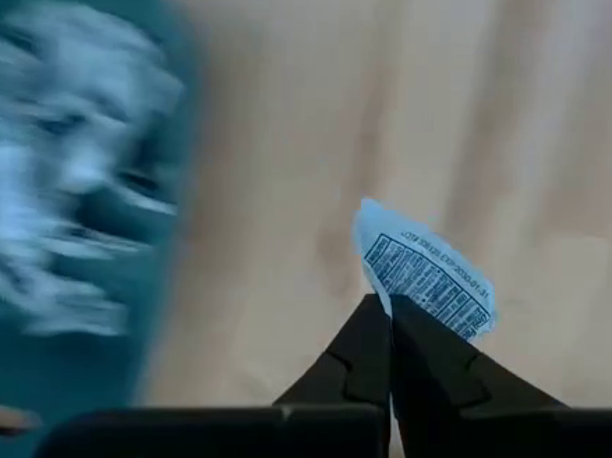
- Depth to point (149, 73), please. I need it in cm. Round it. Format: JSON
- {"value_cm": 20}
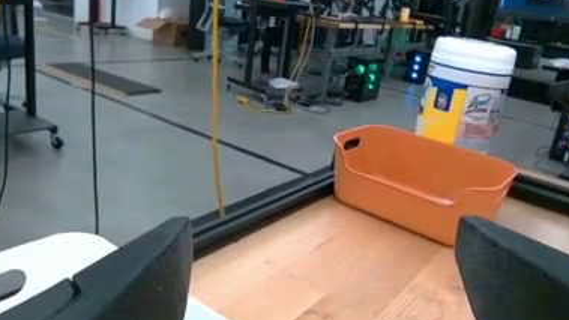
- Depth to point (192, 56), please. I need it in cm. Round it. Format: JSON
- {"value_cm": 568}
